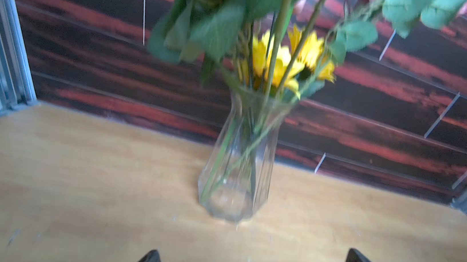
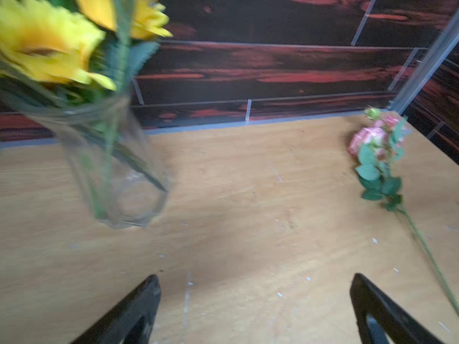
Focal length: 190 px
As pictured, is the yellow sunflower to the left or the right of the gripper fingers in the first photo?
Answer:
right
